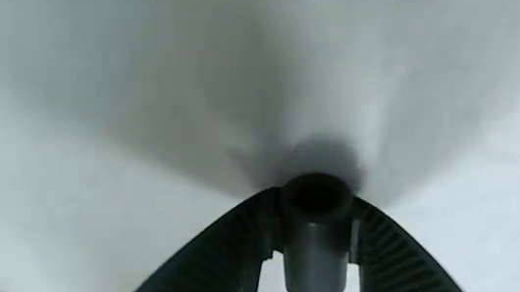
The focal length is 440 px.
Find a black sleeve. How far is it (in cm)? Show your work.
Location: (316, 243)
Endpoints: (285, 240), (350, 240)
Size in pixels = 350 − 285 = 65 px
Physical size ≈ 1.8 cm
Depth = focal length × physical size / size in pixels = 440 × 1.8 / 65 = 12.2 cm
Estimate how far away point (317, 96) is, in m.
0.116
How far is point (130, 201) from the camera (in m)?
0.146
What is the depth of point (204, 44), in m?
0.111
